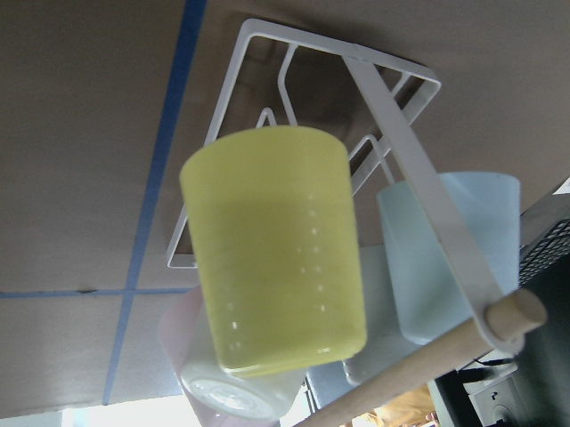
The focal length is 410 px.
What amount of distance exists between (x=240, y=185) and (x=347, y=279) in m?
0.054

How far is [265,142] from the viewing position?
0.155m

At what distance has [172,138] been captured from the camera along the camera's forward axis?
26.4 centimetres

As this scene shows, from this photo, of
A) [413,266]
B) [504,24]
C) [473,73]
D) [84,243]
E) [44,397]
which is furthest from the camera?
[44,397]

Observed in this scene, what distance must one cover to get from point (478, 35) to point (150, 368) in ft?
1.894

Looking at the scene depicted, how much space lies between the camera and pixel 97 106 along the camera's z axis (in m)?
0.233

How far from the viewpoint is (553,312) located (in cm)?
54.0

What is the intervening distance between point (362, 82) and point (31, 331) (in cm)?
41.8

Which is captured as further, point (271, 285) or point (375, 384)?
point (375, 384)

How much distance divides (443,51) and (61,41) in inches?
8.51

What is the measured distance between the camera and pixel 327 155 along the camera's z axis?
0.165 m

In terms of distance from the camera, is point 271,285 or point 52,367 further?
point 52,367

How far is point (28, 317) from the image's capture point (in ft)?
1.324

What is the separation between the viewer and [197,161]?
0.549ft

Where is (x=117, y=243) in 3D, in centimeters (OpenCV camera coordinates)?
(-13.9, 2.6, 34.0)

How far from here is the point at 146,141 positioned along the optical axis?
10.30 inches

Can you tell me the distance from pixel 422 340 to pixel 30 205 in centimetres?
26.5

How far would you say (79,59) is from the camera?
0.209 metres

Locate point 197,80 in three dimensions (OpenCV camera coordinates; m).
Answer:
(-0.051, -0.075, 0.235)

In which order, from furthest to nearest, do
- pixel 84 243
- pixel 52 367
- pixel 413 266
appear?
pixel 52 367 → pixel 84 243 → pixel 413 266

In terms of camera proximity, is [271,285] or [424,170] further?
[424,170]

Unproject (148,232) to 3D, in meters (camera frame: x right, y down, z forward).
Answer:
(-0.113, 0.017, 0.338)

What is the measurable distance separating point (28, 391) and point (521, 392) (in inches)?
27.44
